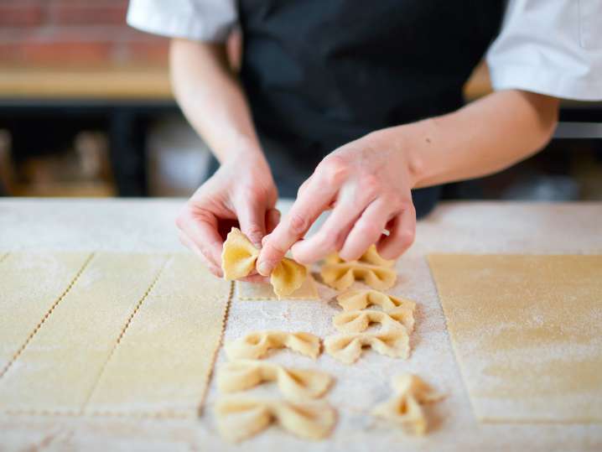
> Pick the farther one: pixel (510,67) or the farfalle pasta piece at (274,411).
As for pixel (510,67) and the farfalle pasta piece at (274,411), the farther away is pixel (510,67).
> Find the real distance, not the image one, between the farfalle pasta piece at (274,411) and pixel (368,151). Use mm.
The farfalle pasta piece at (274,411) and pixel (368,151) are 188 millimeters apart.
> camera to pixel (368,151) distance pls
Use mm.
Seen from the camera, pixel (368,151) lies at a depth of 597 millimeters.
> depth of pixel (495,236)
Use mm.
The estimated depth of pixel (495,236) from the camera is 739 millimeters.
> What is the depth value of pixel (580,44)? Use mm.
Pixel (580,44) appears at a camera distance of 679 millimeters.
